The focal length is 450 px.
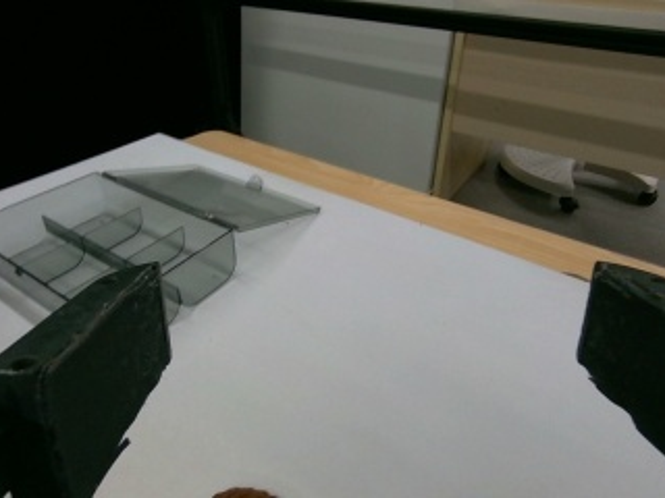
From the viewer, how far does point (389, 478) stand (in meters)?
0.236

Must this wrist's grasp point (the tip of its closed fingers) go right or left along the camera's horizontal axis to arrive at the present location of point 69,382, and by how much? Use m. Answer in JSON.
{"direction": "left", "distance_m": 0.045}

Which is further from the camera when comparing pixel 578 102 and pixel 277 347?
pixel 578 102

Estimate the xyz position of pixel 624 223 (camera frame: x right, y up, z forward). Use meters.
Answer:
(1.045, 0.093, 1.604)

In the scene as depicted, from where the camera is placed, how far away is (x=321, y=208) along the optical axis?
46.6cm

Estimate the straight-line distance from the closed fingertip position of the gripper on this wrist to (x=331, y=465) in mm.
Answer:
170

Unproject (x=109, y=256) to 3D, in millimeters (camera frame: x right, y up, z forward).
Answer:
(-181, -6, 365)

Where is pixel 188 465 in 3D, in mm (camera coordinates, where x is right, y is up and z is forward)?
(-77, -116, 241)

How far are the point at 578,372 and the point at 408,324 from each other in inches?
4.53

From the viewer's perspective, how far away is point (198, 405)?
0.893ft

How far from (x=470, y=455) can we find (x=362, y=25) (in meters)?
1.429

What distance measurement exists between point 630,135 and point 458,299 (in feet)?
3.702

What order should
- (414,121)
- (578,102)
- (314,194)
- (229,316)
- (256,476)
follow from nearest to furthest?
(256,476), (229,316), (314,194), (578,102), (414,121)

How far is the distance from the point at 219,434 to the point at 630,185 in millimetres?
1972

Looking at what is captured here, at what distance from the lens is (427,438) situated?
255 mm

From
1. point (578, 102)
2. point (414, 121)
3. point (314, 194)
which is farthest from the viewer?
point (414, 121)

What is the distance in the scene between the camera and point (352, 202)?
47.7 cm

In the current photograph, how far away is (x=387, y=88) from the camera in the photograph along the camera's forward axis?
58.10 inches

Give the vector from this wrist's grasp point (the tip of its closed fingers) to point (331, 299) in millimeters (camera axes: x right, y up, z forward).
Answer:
(-10, -33, 240)

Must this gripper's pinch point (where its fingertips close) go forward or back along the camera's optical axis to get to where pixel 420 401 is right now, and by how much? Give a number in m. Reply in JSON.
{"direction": "forward", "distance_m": 0.163}

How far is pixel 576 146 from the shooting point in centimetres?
126.5

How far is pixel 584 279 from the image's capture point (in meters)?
0.399

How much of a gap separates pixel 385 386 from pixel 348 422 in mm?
35

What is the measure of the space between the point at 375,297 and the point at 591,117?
1157 mm

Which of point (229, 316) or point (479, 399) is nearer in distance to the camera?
point (479, 399)

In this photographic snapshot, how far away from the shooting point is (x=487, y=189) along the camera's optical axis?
1.802m

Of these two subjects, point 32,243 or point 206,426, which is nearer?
point 206,426
